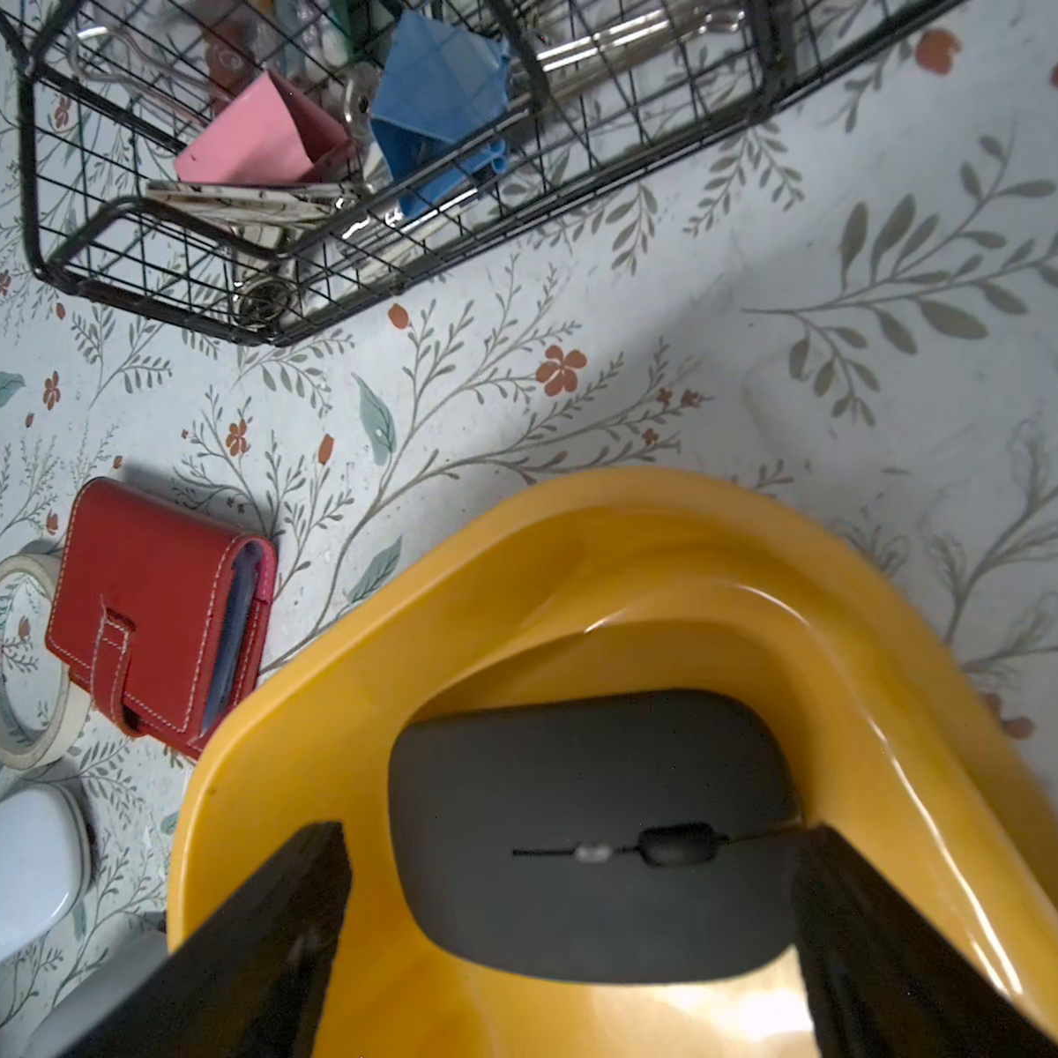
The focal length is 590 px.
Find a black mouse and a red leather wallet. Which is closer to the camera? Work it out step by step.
Black mouse: pixel (594, 824), depth: about 13.2 cm
Red leather wallet: pixel (166, 582), depth: about 20.8 cm
Depths: 13.2 < 20.8
Closer: black mouse
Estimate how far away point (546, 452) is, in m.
0.168
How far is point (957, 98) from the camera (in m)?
0.128
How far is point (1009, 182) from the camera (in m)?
0.123
